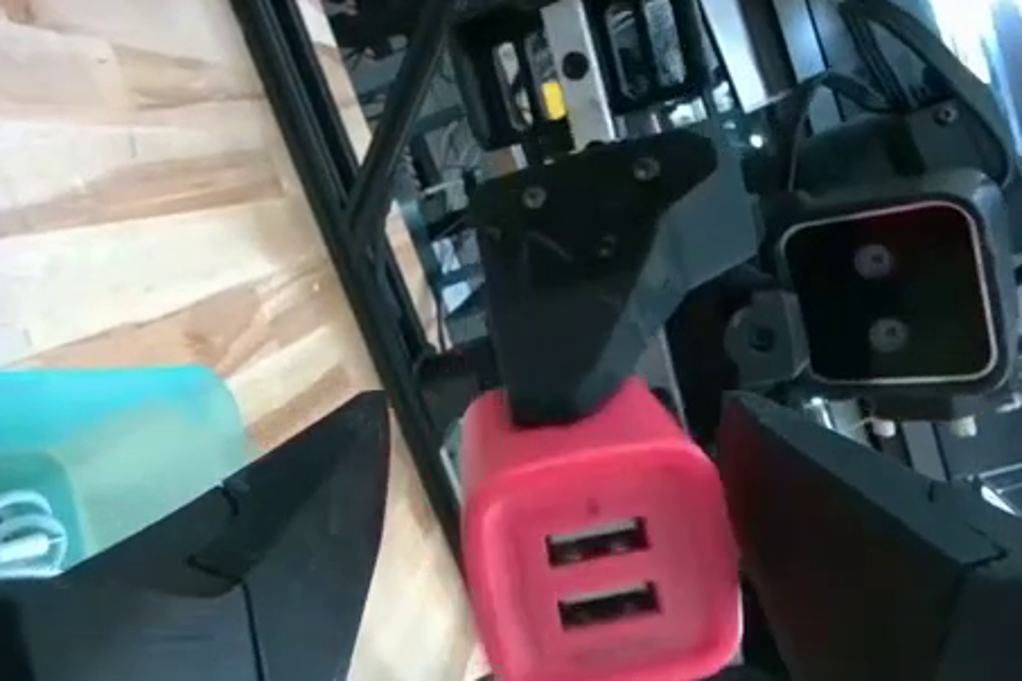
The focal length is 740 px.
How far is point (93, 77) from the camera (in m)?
0.343
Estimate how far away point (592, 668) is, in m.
0.092
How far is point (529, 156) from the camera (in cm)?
17.4
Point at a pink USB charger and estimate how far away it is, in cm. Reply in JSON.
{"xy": [601, 553], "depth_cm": 9.1}
